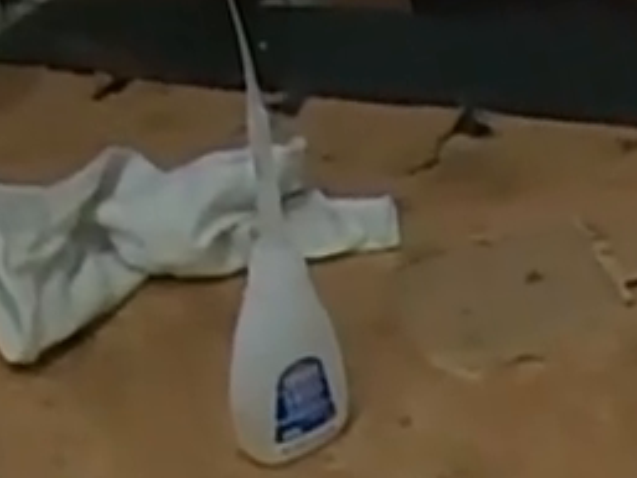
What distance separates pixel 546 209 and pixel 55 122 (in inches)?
8.66

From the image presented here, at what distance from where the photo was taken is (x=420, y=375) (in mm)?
465

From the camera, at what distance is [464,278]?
516mm

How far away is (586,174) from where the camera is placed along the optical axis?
0.58 metres

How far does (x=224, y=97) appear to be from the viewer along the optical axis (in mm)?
650

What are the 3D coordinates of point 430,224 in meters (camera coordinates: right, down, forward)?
(0.040, -0.005, 0.549)

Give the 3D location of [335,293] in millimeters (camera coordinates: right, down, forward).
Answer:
(6, 18, 506)

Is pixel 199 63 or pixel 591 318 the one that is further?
pixel 199 63

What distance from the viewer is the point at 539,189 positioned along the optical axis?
563 mm

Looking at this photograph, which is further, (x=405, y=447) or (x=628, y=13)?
(x=628, y=13)

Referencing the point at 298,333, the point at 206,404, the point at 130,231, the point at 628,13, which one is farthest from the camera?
the point at 628,13

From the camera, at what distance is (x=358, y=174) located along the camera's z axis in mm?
596

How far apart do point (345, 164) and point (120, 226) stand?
0.12 meters

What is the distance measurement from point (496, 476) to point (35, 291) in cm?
15.7

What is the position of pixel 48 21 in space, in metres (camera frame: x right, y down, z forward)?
(-0.136, -0.110, 0.748)

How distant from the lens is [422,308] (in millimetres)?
499

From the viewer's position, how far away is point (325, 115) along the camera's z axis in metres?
0.62

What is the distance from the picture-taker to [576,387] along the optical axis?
0.46 m

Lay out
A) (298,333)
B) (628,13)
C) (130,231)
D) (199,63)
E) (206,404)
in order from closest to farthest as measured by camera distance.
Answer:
(298,333) < (206,404) < (130,231) < (199,63) < (628,13)

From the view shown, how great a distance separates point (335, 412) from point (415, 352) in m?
0.05

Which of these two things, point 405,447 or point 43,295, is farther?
point 43,295

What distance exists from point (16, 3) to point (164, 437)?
0.40 m

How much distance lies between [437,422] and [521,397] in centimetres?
2.8
